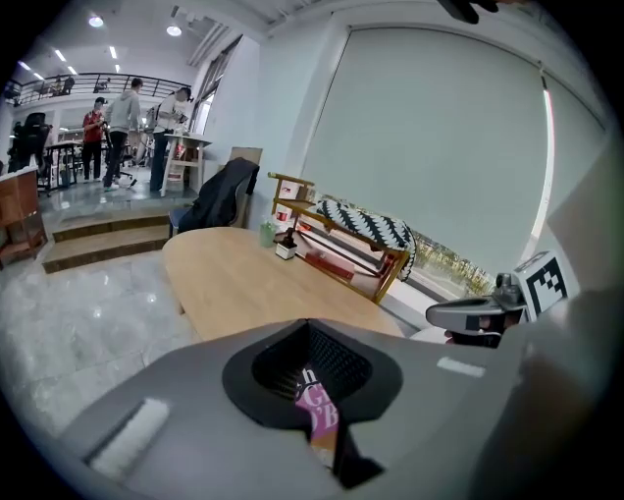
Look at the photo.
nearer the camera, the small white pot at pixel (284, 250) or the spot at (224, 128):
The small white pot at pixel (284, 250)
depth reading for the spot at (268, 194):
117.9 cm
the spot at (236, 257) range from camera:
53.2 cm
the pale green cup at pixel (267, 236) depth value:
65.0 cm
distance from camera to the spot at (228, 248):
57.0 cm
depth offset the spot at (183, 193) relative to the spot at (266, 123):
53.0 cm
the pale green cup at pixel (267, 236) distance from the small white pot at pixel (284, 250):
11.2 cm
